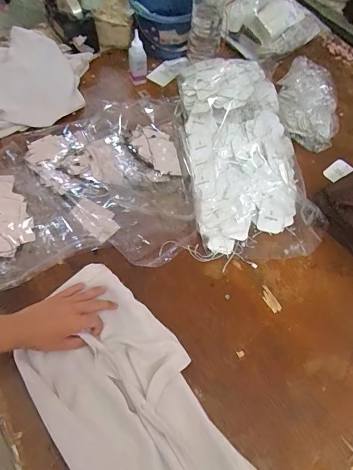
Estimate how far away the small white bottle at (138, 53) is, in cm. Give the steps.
Endpoints: (136, 29), (138, 85)
Real size ~ 14.0 cm
Size in pixels = sqrt((138 - 136)**2 + (85 - 29)**2) = 56 px
Focal length ~ 350 px
Distance from the camera = focal length * real size / size in pixels = 350 * 14.0 / 56 = 87.5 cm
